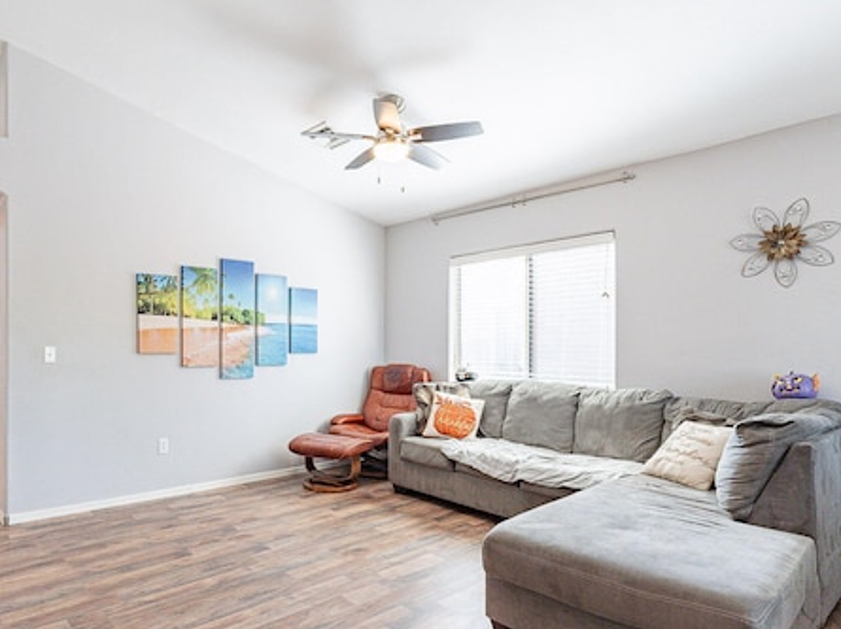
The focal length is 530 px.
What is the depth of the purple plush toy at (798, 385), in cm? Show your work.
Endpoints: (770, 385), (819, 385)
True span ≈ 28.6 cm
Span in the image = 819 - 770 = 49 px
Depth = focal length · true span / span in the image = 530 · 28.6 / 49 = 309.3 cm
